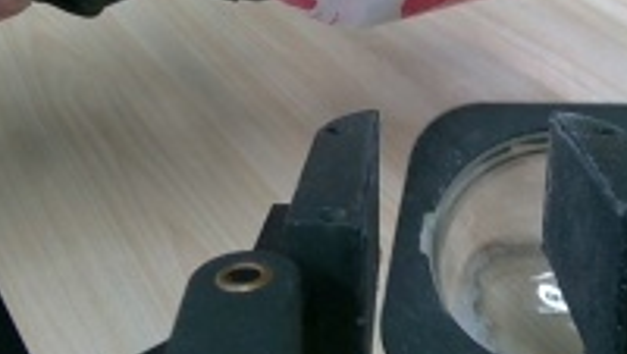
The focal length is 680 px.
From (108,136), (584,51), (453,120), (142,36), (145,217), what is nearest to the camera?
(453,120)

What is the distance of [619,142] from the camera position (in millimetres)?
89

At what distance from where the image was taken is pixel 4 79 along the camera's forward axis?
1.188 ft

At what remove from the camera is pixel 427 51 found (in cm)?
28.9

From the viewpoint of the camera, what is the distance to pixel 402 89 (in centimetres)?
28.3

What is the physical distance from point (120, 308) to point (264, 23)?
0.143 meters

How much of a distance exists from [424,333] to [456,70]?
158 mm

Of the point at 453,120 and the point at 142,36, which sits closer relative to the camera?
the point at 453,120

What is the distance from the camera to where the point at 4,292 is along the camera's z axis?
0.293m

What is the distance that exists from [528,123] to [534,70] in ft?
0.377

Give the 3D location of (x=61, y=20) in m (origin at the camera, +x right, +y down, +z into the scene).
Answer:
(-0.131, -0.083, 0.374)

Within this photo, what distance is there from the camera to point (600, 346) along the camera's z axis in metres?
0.078

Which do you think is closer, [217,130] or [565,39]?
[565,39]

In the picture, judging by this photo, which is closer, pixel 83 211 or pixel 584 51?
pixel 584 51

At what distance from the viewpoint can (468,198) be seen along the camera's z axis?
16.5cm

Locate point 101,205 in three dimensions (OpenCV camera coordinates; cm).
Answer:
(-8.7, 1.1, 30.2)

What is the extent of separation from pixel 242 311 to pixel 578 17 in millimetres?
251

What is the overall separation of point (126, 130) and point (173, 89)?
27 millimetres

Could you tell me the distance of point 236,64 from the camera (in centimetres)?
31.9

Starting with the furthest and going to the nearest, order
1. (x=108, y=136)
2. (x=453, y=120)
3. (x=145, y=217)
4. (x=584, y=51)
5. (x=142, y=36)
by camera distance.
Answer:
(x=142, y=36)
(x=108, y=136)
(x=145, y=217)
(x=584, y=51)
(x=453, y=120)

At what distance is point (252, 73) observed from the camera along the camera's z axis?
0.313 meters

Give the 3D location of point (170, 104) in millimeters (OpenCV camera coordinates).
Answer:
(-63, -33, 319)

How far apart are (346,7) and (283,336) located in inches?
5.06
